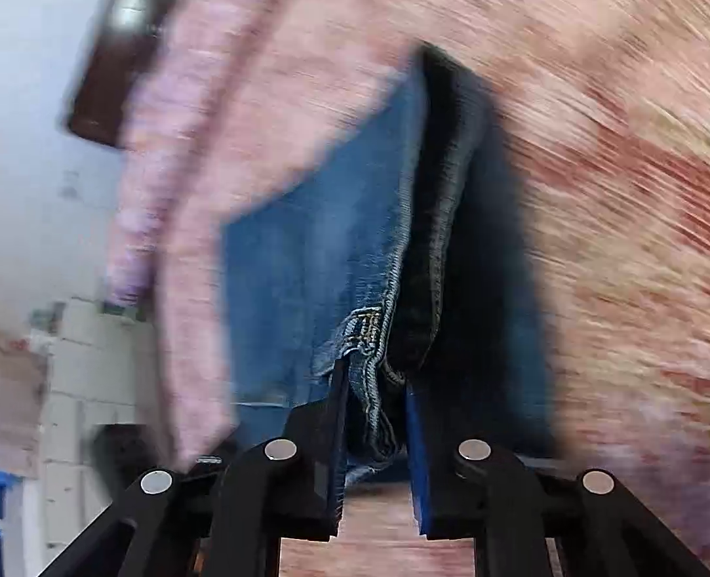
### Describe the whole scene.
A black two-fingered gripper is at a folded piece of blue denim lying on a pink, red and cream patterned fabric. The view is tilted and blurred by motion, with a shiny dark brown object at the upper left and pale surfaces along the left side.

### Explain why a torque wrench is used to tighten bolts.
It lets you tighten a bolt to a set torque, so it is neither too loose nor overtightened.

### Judging by depth only, is the point at 128,31 nearer to the viewer than the point at 440,511?
No

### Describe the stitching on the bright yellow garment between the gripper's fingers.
The garment is blue, with pale stitching.

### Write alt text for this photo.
A black gripper reaches a folded blue denim garment on a pinkish patterned cloth.

